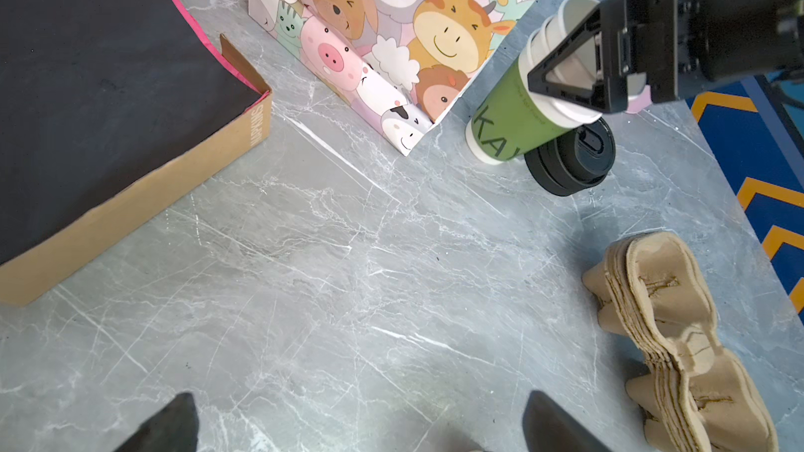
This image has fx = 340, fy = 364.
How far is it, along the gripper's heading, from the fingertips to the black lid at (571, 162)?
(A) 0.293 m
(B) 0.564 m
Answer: A
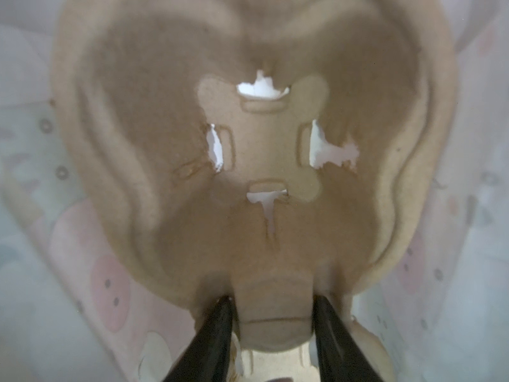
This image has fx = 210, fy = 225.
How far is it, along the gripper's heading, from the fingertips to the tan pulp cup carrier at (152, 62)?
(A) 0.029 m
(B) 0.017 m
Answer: B
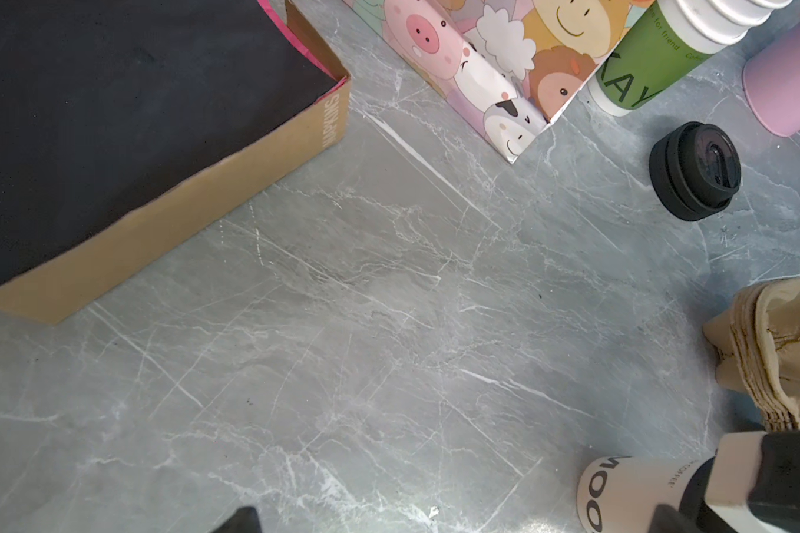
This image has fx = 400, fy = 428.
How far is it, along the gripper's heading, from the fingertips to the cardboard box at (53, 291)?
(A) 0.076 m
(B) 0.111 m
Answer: B
